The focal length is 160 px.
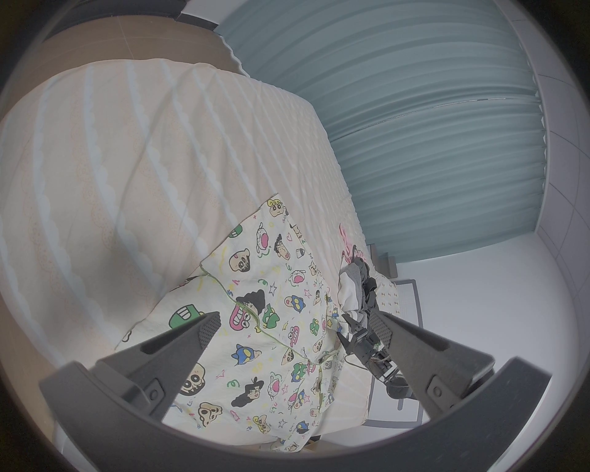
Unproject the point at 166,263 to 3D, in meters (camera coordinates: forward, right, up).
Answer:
(0.157, -0.153, -0.033)

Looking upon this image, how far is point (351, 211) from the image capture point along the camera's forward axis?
115.9 cm

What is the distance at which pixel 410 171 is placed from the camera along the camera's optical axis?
3.883ft

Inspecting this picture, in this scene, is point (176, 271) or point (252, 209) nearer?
point (176, 271)

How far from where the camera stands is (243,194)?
290mm

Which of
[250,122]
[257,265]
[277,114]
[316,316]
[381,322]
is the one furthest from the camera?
[277,114]

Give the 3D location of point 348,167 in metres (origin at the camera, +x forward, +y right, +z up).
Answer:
(1.365, 0.504, 0.637)

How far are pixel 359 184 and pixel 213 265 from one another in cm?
153.7

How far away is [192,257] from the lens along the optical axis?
188 millimetres

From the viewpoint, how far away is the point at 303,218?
0.470 m

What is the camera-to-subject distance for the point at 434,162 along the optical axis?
40.83 inches

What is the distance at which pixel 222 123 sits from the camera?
26.7cm

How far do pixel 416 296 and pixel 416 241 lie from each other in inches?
24.82

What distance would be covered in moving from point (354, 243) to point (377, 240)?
3.415ft

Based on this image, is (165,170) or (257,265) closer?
(165,170)

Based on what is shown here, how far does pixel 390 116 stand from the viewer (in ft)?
3.204

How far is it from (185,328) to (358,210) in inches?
69.61

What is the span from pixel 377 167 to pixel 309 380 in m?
1.551

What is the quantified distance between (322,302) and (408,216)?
1.544 metres

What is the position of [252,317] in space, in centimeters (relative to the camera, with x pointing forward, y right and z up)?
(24.1, -6.9, -13.5)

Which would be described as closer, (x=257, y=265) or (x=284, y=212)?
(x=257, y=265)

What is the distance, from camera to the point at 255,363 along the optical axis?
8.60 inches

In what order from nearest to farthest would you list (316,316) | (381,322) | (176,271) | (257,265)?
(381,322)
(176,271)
(257,265)
(316,316)
